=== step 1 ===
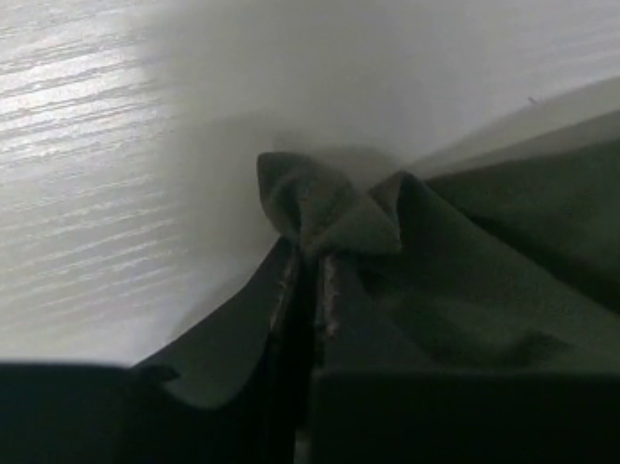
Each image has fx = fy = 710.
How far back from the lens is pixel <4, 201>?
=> 147 mm
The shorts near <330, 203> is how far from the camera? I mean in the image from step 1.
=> 145 mm
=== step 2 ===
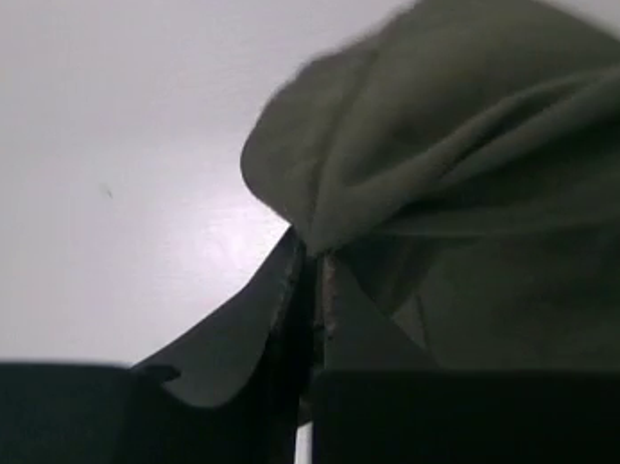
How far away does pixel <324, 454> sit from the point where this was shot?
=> 33 mm
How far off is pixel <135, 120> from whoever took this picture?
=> 364 mm
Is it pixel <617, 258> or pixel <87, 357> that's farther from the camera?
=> Pixel <87, 357>
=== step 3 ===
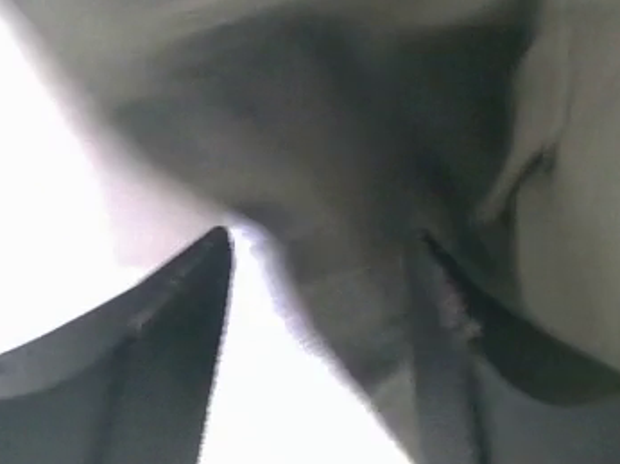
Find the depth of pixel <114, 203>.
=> 137 mm
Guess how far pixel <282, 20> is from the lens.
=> 124 mm
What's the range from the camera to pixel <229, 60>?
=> 126 mm
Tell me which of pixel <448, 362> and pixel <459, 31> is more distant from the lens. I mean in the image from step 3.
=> Pixel <459, 31>
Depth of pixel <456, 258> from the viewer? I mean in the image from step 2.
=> 270 mm
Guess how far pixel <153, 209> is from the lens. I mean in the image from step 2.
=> 363 mm
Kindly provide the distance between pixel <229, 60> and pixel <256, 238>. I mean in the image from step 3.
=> 38 mm
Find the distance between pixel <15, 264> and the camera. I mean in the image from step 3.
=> 141 mm
